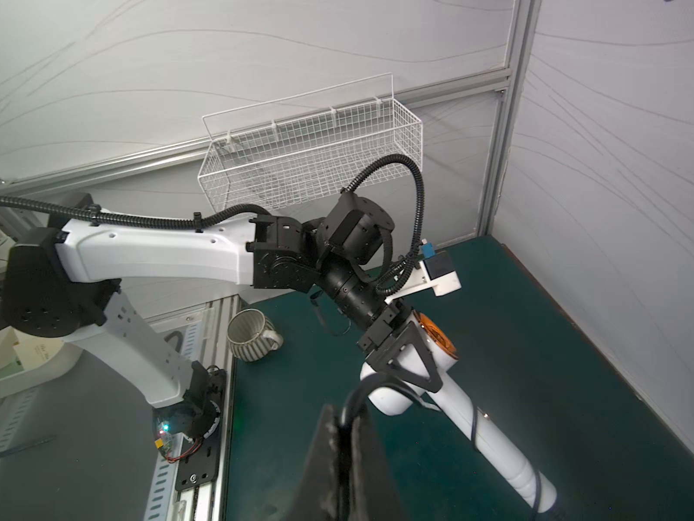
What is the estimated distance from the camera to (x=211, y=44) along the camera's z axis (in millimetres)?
471

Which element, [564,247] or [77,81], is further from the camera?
[564,247]

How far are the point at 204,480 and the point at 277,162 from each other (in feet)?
1.86

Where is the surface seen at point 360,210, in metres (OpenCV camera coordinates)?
(0.016, -0.054, 0.336)

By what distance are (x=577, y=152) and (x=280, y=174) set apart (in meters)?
0.57

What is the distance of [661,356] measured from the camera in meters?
0.50

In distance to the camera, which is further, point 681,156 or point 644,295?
point 644,295

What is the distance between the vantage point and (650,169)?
0.44 meters

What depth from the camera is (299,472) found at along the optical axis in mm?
513

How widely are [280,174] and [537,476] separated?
604 millimetres

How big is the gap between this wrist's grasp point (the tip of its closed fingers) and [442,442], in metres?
0.52

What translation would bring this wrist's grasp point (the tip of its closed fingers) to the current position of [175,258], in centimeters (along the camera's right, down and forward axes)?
(-17.9, -5.0, 20.5)

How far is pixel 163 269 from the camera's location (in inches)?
11.99

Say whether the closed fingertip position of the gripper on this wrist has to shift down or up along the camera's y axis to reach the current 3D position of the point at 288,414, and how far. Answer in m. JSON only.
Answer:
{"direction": "down", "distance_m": 0.236}

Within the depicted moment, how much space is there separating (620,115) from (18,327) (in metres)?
0.82

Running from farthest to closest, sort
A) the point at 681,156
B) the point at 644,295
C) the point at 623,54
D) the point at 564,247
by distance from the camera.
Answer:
the point at 564,247 → the point at 644,295 → the point at 623,54 → the point at 681,156

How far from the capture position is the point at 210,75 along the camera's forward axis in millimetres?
495

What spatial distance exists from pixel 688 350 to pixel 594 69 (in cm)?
43.1

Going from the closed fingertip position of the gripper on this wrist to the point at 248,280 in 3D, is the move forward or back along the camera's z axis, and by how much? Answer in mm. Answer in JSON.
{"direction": "forward", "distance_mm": 235}

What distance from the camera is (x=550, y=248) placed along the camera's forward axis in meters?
0.67

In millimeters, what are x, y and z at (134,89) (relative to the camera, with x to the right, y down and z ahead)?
(-363, -271, 482)

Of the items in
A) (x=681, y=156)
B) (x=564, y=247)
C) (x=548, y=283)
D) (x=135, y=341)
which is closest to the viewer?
(x=135, y=341)

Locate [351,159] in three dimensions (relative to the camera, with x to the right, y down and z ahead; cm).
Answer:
(0.9, -20.8, 63.9)

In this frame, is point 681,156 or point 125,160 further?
point 125,160

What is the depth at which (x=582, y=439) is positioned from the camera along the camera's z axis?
49.7 cm

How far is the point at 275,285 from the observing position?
0.34 m

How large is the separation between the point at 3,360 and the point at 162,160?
63.1cm
